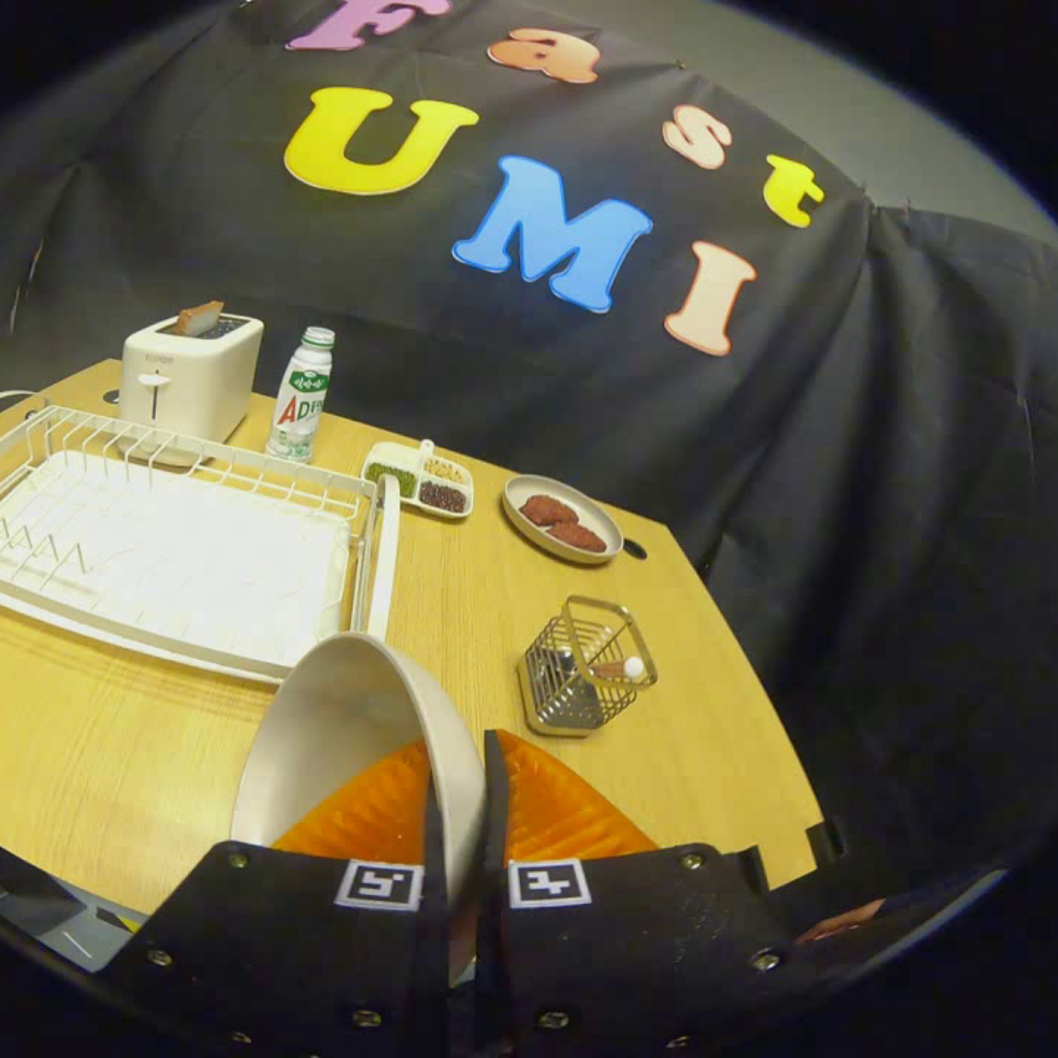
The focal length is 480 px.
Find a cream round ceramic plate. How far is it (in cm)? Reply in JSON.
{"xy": [525, 487], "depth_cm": 70.7}
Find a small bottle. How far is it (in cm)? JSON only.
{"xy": [309, 369], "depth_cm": 46.5}
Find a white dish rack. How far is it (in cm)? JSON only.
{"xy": [210, 563], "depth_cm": 37.3}
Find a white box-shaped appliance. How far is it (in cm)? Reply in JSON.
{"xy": [185, 391], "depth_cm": 39.7}
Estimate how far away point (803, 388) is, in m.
0.894
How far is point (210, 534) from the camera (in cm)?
39.7
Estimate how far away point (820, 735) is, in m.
0.754
